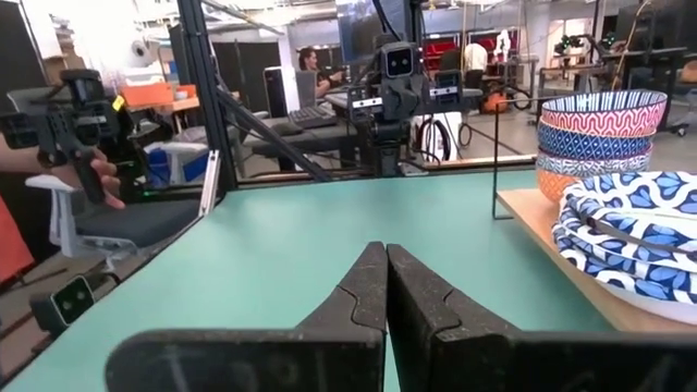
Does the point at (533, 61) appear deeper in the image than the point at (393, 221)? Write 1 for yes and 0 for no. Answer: 1
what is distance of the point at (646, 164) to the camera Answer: About 0.409 meters
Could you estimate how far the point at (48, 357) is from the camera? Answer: About 0.346 meters
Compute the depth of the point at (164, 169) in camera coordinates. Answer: About 2.407 meters
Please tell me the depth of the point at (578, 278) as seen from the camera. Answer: About 0.337 meters
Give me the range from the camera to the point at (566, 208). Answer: About 0.319 meters
